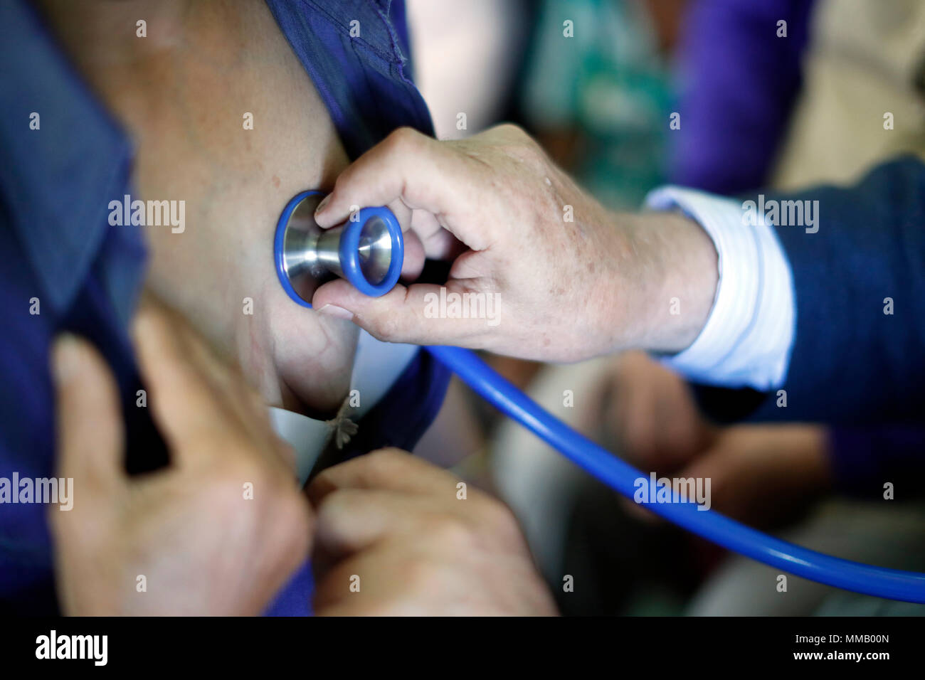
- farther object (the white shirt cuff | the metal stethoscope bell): the white shirt cuff
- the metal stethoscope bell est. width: 0.042 metres
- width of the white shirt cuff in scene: 0.086 metres
